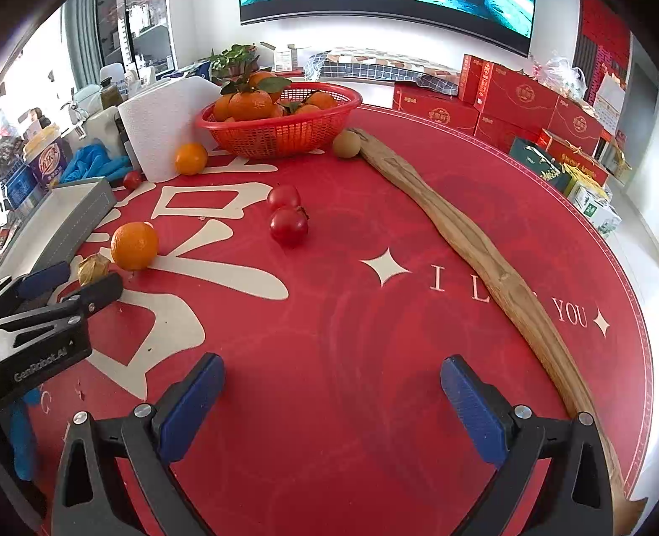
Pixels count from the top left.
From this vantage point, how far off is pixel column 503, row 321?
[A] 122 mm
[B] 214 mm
[A] 122 mm
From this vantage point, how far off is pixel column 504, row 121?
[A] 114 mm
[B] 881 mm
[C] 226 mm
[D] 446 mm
[B] 881 mm
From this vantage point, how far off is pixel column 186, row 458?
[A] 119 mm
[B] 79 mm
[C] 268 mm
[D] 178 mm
[B] 79 mm
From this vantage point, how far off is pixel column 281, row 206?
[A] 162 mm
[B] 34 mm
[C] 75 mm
[A] 162 mm
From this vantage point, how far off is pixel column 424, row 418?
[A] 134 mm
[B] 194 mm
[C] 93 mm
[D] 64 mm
[C] 93 mm
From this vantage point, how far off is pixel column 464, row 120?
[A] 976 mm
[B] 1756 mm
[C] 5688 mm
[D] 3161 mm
[A] 976 mm
